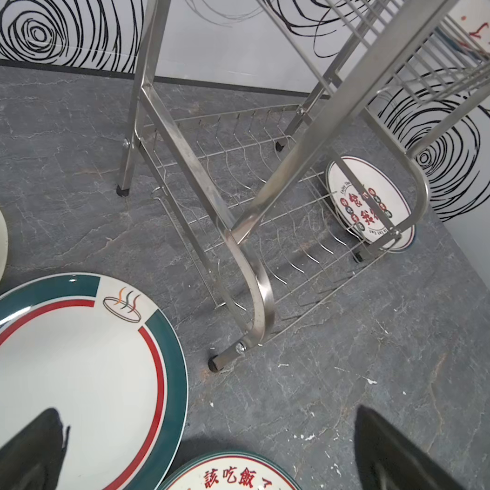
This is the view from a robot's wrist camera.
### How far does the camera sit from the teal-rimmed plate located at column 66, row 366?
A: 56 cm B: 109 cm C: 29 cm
C

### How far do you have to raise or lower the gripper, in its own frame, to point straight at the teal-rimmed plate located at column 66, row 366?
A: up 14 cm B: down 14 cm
B

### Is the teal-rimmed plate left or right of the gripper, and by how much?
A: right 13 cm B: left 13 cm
B

